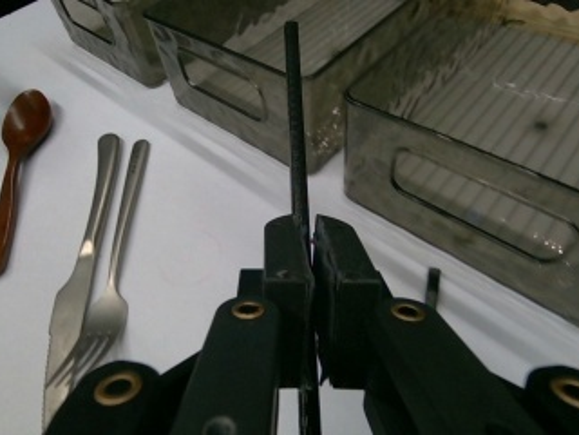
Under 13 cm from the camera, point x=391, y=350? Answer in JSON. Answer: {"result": true}
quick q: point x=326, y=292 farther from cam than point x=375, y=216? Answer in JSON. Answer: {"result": false}
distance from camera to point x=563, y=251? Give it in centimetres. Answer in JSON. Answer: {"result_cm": 17.4}
